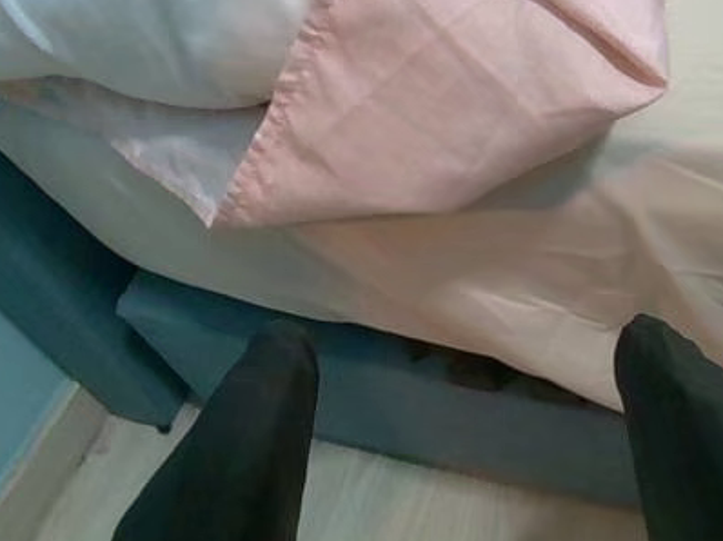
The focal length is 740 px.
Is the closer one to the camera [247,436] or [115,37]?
[247,436]

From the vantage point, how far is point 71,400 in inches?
30.80

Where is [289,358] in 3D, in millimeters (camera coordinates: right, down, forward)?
(-9, 11, 92)

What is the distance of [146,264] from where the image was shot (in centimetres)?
52.4

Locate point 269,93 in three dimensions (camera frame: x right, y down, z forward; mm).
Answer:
(-37, -73, 306)

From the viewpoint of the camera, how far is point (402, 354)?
48.8 cm

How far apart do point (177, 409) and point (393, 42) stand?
59.3cm

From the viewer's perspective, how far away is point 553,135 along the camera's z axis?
0.255 meters

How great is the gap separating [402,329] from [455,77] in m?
0.208

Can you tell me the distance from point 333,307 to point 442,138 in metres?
0.200

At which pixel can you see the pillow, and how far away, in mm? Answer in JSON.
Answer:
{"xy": [420, 48], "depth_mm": 252}

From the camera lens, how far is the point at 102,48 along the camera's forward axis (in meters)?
0.324

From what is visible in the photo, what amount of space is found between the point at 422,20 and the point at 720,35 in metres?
0.149

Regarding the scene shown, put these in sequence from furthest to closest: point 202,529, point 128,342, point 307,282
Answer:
1. point 128,342
2. point 307,282
3. point 202,529

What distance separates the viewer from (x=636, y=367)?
0.095 meters

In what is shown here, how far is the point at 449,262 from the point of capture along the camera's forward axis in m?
0.365

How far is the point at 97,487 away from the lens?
789 millimetres

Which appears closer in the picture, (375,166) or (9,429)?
(375,166)
